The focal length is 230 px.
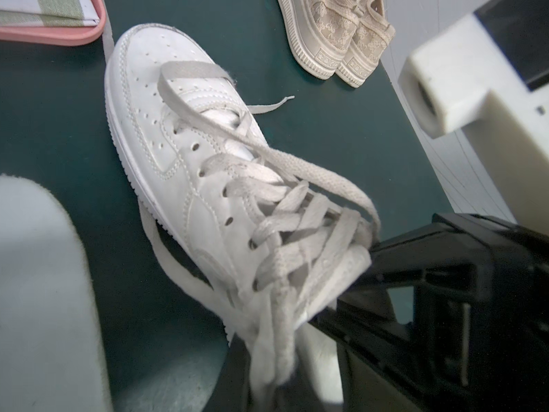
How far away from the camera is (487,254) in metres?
0.07

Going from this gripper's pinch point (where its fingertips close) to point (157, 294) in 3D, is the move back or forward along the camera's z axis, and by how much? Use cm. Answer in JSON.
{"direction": "forward", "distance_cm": 4.7}

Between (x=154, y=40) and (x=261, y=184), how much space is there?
116 mm

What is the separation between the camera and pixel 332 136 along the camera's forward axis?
31.1 centimetres

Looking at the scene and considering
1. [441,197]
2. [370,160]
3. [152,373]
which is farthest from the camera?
[441,197]

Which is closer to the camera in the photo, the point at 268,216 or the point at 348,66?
the point at 268,216

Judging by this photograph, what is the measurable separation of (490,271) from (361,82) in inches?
14.75

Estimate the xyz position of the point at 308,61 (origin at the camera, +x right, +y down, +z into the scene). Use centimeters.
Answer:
(4.4, -18.0, 30.8)

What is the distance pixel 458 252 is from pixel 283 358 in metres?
0.07

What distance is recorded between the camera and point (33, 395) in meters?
0.09

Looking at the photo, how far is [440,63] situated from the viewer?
0.07m

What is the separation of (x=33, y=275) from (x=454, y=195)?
24.55 inches

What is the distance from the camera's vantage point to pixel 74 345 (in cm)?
10.5

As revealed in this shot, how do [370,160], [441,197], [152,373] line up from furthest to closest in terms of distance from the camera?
[441,197] → [370,160] → [152,373]

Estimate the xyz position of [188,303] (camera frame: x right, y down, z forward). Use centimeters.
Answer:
(-5.8, 6.1, 15.1)

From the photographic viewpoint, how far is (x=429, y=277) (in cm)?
8.5

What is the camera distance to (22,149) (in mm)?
127

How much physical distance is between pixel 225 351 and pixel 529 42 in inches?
7.45

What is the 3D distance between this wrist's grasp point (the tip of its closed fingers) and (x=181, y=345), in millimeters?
78

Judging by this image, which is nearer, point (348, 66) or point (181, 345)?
point (181, 345)

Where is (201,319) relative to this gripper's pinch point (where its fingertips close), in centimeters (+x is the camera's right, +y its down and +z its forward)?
(-4.4, 2.2, 5.7)

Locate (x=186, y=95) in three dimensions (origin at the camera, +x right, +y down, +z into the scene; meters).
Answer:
(-0.047, -0.055, 0.120)

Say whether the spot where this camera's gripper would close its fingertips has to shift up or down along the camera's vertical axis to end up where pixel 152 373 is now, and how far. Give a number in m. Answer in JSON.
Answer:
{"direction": "down", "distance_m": 0.041}

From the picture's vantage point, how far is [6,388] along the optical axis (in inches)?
3.55

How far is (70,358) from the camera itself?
10.3cm

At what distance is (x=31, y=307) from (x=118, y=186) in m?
0.07

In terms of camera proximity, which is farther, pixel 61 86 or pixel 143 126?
pixel 61 86
